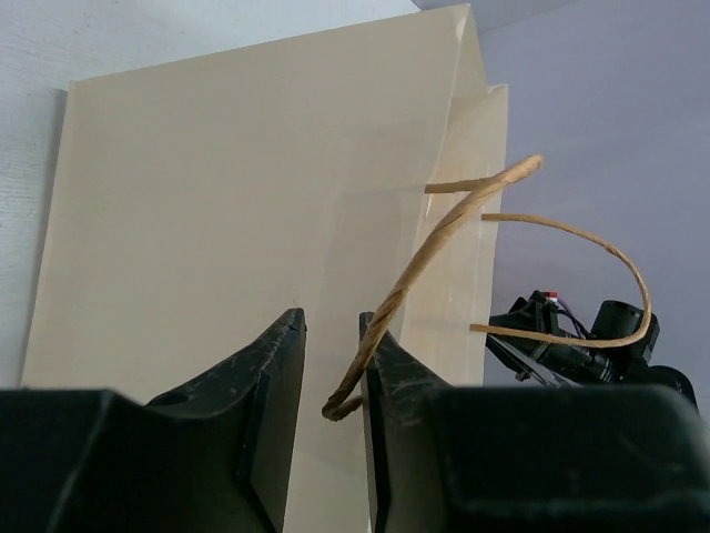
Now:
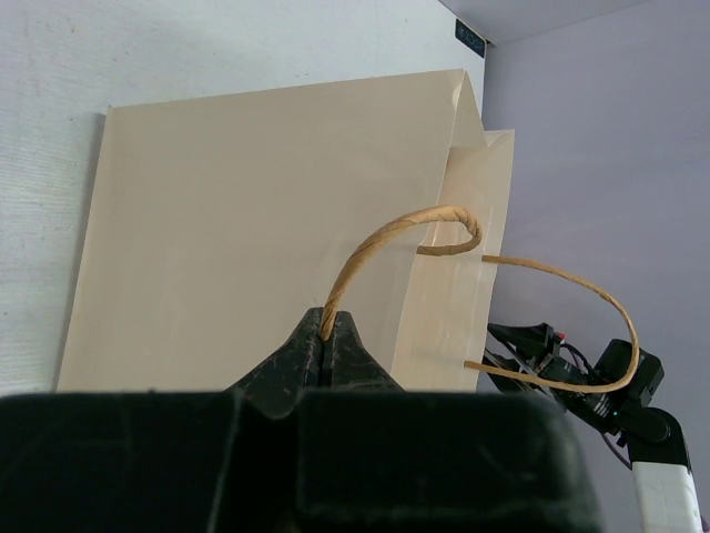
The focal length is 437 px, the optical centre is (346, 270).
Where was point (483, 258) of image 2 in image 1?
[482, 216]
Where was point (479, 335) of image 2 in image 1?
[484, 296]
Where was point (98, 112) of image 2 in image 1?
[58, 88]
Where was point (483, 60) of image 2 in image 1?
hidden
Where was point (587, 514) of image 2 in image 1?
on the gripper
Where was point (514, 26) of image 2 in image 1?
[476, 20]
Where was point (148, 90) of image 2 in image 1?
[113, 67]
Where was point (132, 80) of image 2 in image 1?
[96, 56]
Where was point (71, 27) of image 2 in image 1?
out of view
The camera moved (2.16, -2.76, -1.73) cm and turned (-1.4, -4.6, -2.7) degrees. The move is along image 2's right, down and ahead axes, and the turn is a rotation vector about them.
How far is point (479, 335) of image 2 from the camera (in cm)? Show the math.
Match in image 1: (484, 296)
Lens distortion: small
Corrected for the turn = (484, 296) rotated by (1.4, 4.6, 2.7) degrees = (522, 293)
Disparity in x = 522 - 479 = 43 px
Pixels from centre = 522 - 346 = 176 px
Depth = (focal length * move right - pixels from centre * move ahead) / disparity = (437 * 2.16 - 176 * (-1.73)) / 43 = (943.92 - (-304.48)) / 43 = 1248.4 / 43 = 29.0 cm
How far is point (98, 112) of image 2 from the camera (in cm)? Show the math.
Match in image 1: (58, 88)
Lens distortion: small
Corrected for the turn = (58, 88) rotated by (1.4, 4.6, 2.7) degrees = (112, 72)
Disparity in y = 72 - 112 = -40 px
Pixels from centre = 72 - 270 = -198 px
Depth = (focal length * move down - pixels from centre * move ahead) / disparity = (437 * (-2.76) - (-198) * (-1.73)) / (-40) = (-1206.12 - 342.54) / (-40) = -1548.66 / (-40) = 38.7 cm
